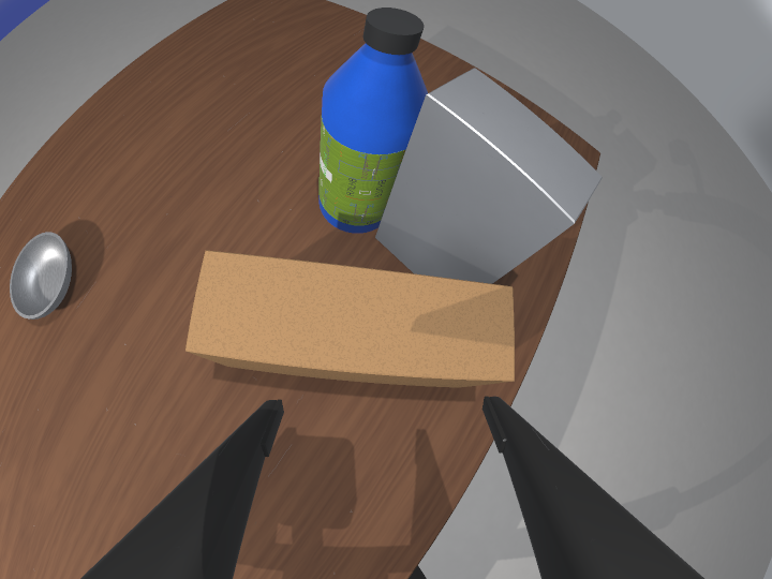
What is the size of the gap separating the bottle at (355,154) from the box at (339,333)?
7 cm
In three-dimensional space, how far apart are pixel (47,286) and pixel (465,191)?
38 cm
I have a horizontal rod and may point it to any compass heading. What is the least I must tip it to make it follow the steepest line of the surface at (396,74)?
60 deg
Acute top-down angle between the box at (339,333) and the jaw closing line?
5 deg
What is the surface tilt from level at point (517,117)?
0 deg
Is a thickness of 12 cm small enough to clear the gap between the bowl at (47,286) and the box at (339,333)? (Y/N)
Y
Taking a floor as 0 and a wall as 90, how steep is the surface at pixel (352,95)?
60 deg
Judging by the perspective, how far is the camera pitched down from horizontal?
70 deg
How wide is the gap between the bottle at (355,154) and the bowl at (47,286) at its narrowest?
24 cm
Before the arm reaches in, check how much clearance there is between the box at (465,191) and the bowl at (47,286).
29 cm
